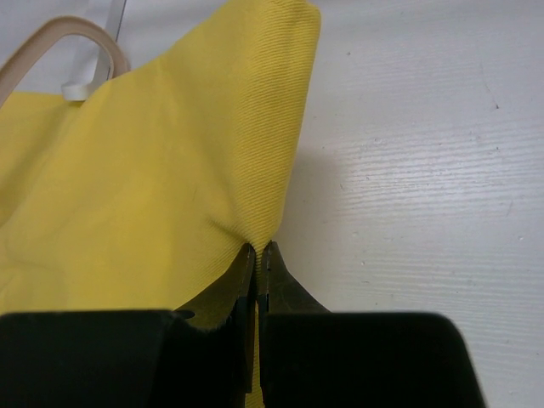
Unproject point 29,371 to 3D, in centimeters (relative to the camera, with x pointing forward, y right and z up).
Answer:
(3.0, -2.2, -1.5)

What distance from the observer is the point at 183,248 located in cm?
20.7

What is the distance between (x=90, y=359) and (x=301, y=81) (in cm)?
14.2

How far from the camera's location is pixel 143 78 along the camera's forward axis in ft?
0.93

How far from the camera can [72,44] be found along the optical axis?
389 mm

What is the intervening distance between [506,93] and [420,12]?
0.10 m

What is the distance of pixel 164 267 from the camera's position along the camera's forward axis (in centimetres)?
23.1

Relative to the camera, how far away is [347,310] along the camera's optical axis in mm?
246

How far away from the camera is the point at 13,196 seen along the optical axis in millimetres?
332

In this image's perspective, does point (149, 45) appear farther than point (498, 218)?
Yes

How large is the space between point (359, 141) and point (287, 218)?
0.09 metres

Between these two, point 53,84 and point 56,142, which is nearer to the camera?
point 56,142

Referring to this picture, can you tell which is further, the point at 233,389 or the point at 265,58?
the point at 265,58

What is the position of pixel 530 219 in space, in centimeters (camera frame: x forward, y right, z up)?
(22.7, 17.6, -0.9)

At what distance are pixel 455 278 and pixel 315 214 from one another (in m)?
0.11

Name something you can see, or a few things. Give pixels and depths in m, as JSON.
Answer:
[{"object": "trousers", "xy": [170, 187], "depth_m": 0.240}]

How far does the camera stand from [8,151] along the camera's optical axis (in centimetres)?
35.1

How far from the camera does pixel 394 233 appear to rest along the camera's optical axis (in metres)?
0.25
